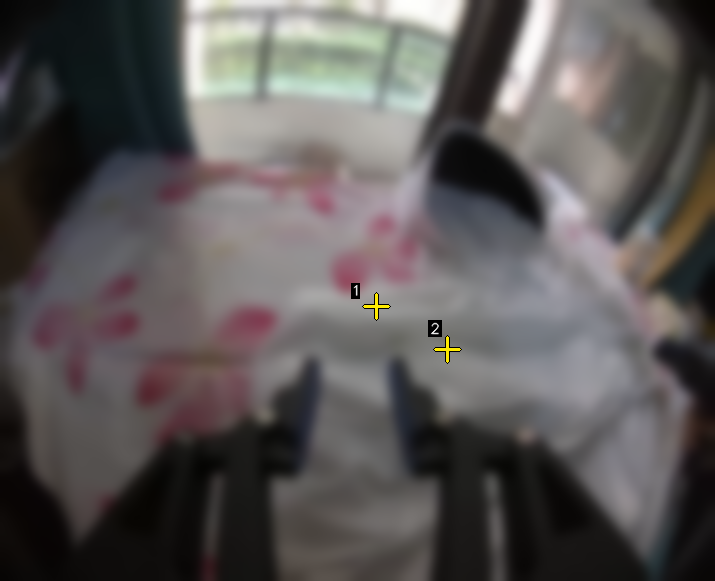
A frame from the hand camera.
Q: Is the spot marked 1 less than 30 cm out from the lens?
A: Yep.
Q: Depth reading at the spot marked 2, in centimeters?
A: 17.4
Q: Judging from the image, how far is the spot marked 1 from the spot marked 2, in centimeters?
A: 5.6
